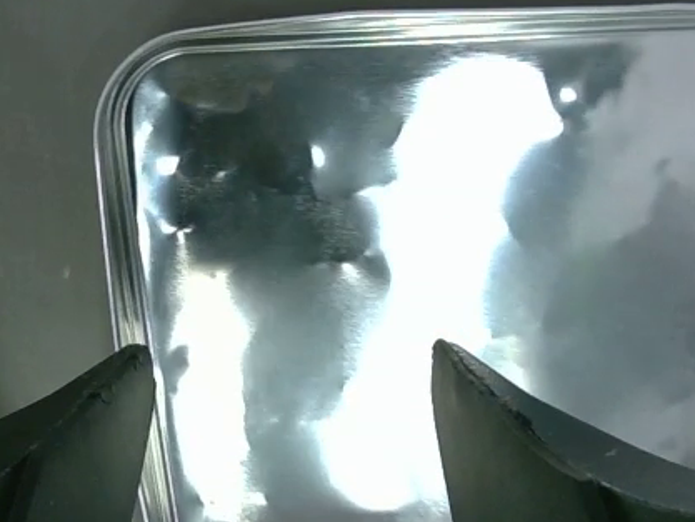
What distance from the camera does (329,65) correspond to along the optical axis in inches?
5.68

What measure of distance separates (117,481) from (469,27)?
0.119m

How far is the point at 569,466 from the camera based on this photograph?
0.083 m

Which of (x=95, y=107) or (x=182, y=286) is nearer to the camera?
(x=95, y=107)

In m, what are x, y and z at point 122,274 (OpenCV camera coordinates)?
(-0.054, 0.003, 0.153)

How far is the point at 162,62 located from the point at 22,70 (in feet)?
0.095

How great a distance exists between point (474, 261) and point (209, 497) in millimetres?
102

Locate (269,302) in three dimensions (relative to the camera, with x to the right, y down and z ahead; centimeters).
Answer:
(-2.0, 1.1, 16.5)

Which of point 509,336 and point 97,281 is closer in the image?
point 97,281

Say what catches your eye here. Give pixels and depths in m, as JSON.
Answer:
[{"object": "shiny tin lid", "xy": [444, 292], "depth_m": 0.175}]

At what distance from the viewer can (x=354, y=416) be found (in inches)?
7.29

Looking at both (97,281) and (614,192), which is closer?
(97,281)

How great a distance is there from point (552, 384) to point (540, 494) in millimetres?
116

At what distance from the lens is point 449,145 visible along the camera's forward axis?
0.518 feet

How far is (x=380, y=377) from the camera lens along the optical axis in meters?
0.181

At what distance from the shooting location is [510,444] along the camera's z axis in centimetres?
9.7

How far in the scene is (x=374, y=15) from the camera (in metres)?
0.141

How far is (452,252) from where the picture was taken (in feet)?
0.558
